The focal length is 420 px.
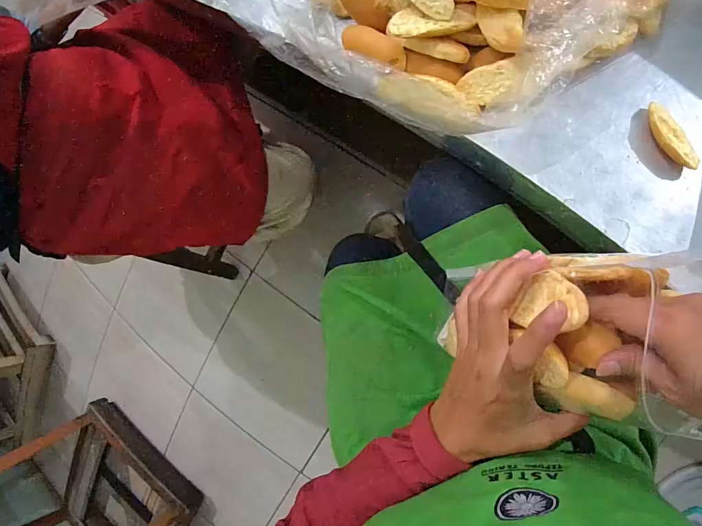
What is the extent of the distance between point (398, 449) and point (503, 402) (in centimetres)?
9.3

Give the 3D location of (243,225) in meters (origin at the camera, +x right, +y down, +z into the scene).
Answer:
(-0.175, -0.062, 0.663)

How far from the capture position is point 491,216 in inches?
16.33

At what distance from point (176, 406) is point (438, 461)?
1.143m

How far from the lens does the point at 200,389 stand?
116.8cm

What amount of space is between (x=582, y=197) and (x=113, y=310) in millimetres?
1398

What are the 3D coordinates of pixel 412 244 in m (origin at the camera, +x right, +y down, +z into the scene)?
(0.068, -0.021, 0.469)

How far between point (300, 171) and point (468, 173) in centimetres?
31.5

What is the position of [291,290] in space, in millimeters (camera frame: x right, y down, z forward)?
(-159, 69, 1109)

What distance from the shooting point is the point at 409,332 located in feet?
1.587

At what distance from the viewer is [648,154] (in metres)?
0.322

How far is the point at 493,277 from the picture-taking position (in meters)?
0.257

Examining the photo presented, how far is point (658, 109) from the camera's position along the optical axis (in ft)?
1.024

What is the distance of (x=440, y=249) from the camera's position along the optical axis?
0.431 metres

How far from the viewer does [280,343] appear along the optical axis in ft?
3.688

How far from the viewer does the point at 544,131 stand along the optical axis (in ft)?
1.144
